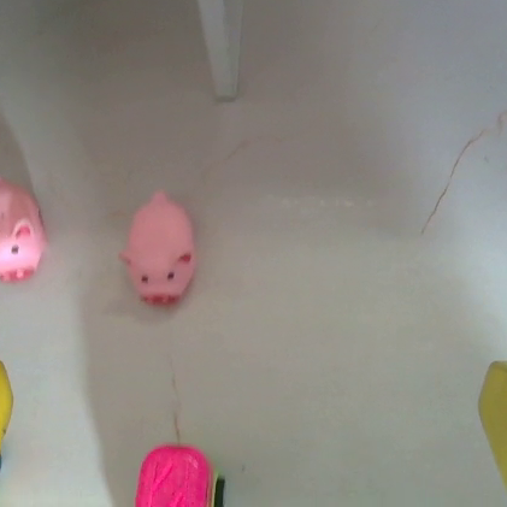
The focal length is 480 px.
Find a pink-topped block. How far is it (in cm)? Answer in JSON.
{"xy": [176, 473], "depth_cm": 16.3}
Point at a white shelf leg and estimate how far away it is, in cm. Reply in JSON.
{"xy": [219, 6], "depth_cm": 21.5}
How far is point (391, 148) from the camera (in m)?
0.25
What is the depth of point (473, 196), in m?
0.24
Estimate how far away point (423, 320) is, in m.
0.21
